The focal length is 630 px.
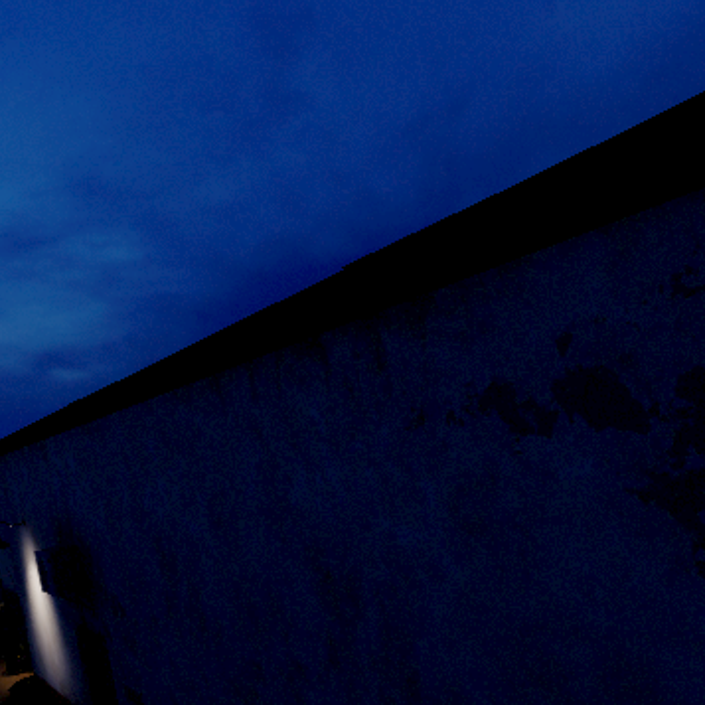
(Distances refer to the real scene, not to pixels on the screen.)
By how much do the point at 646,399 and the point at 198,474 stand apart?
3.57 metres

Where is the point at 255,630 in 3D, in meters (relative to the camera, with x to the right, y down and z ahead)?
(-0.74, 2.13, 4.61)

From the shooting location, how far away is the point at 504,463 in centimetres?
289

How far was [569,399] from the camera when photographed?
265 centimetres

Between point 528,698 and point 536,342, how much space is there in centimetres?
163

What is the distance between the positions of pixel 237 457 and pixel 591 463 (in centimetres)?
264

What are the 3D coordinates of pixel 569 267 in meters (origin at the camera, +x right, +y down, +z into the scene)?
(0.82, -0.31, 2.60)

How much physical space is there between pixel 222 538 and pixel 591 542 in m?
3.05

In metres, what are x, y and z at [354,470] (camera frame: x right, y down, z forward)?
(0.00, 0.69, 3.62)

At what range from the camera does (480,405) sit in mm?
2953

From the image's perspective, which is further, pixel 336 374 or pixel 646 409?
pixel 336 374

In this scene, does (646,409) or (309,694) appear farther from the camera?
(309,694)

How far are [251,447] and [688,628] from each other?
2776 millimetres

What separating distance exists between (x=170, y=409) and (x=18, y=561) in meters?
7.53

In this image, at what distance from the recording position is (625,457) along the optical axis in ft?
8.23

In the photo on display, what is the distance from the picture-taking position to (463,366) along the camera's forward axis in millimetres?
3003

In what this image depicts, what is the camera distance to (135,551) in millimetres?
6230

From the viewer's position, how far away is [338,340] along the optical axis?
11.8ft

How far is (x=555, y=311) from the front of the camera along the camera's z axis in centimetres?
265

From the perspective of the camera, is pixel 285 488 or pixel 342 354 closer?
pixel 342 354

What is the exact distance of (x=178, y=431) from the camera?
17.0 feet

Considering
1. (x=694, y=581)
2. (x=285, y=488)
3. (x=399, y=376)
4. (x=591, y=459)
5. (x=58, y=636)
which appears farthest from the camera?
(x=58, y=636)

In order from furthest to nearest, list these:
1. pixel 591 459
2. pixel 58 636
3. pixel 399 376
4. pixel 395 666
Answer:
pixel 58 636, pixel 395 666, pixel 399 376, pixel 591 459
